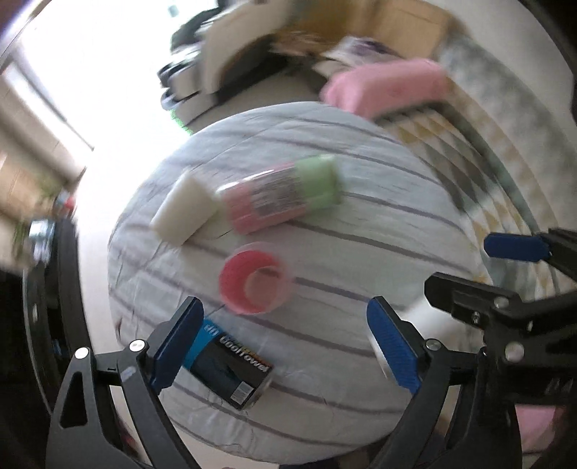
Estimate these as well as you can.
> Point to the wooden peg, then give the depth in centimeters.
I can't see the wooden peg here.
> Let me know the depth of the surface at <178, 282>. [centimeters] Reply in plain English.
The surface at <178, 282> is at a depth of 26.8 cm.
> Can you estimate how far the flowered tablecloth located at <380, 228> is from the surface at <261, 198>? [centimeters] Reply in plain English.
I can't spot any flowered tablecloth.
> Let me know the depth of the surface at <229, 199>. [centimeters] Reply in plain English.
From where the picture was taken, the surface at <229, 199> is about 22.9 cm away.
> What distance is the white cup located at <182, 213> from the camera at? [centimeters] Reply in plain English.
The picture puts the white cup located at <182, 213> at a depth of 24.4 cm.
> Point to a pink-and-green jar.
<281, 197>
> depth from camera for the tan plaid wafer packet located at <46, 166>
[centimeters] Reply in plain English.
No tan plaid wafer packet in view, so I can't say.
